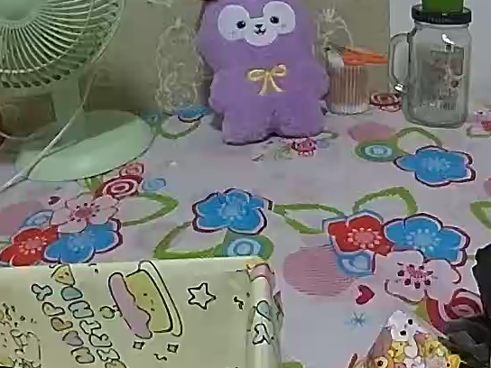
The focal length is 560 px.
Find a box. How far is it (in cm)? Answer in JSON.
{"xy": [189, 326], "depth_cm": 28.0}
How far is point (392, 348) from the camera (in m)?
0.29
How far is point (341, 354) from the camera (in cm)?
33.9
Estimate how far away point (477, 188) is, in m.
0.51
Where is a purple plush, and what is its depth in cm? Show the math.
Pixel: (254, 32)
Edge pixels: (210, 66), (313, 45)
Span in the image = sqrt((313 - 210)^2 + (66 - 45)^2) = 105 px
True span ≈ 12.2 cm
Depth = focal length * true span / span in the image = 560 * 12.2 / 105 = 65.1 cm
